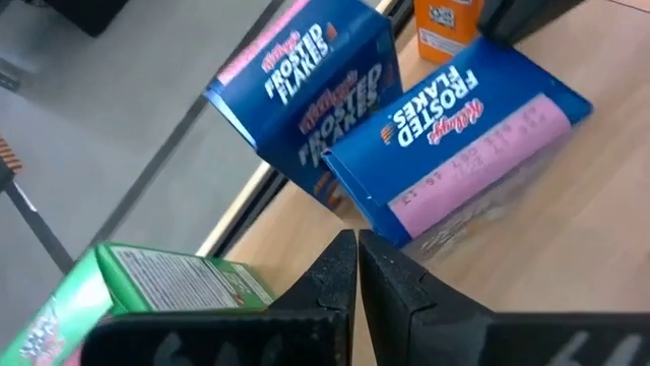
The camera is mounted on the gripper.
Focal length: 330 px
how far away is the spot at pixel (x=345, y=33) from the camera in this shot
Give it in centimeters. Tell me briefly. The camera sees the spot at pixel (x=345, y=33) at a depth of 12.1 centimeters.
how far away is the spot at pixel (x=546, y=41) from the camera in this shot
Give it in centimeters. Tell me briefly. The camera sees the spot at pixel (x=546, y=41) at a depth of 22.4 centimeters.
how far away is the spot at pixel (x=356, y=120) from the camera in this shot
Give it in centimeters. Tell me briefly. The camera sees the spot at pixel (x=356, y=120) at a depth of 15.5 centimeters.
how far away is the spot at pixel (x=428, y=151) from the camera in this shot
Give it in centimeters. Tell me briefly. The camera sees the spot at pixel (x=428, y=151) at a depth of 9.6 centimeters.
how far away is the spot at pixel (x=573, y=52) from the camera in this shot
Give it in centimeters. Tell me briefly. The camera sees the spot at pixel (x=573, y=52) at a depth of 21.6 centimeters.
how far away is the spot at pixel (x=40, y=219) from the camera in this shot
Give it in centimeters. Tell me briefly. The camera sees the spot at pixel (x=40, y=219) at a depth of 163.0 centimeters.
